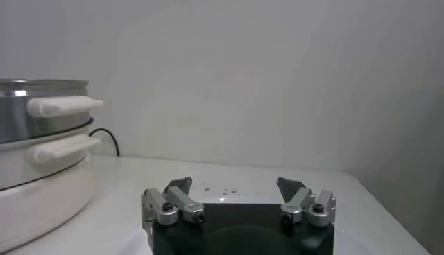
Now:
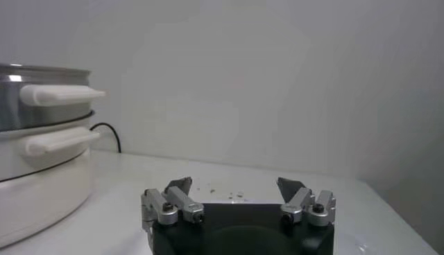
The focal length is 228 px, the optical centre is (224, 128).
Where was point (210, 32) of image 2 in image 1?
[201, 38]
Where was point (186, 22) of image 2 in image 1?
[177, 29]
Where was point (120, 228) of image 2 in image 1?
[122, 226]
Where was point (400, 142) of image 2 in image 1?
[383, 136]
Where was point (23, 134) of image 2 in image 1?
[31, 144]
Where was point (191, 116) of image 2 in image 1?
[186, 118]
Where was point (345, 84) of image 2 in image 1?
[330, 83]
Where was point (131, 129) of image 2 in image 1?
[128, 133]
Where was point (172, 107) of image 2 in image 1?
[167, 111]
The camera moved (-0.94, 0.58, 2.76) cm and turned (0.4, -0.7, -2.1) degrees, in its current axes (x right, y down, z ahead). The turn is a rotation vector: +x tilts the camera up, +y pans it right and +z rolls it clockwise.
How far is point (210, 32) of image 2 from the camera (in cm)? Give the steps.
In image 1: (201, 38)
Lens distortion: small
Corrected for the turn = (201, 38) rotated by (-0.4, 0.7, 2.1) degrees = (207, 39)
Shift in y = 39 - 32 = 7 px, too small to triangulate
Depth by eye ≈ 53.6 cm
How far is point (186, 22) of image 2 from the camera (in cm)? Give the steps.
In image 1: (177, 29)
Lens distortion: small
Corrected for the turn = (177, 29) rotated by (-0.4, 0.7, 2.1) degrees = (184, 30)
Shift in y = 30 - 22 = 8 px, too small to triangulate
Depth by eye ≈ 54.5 cm
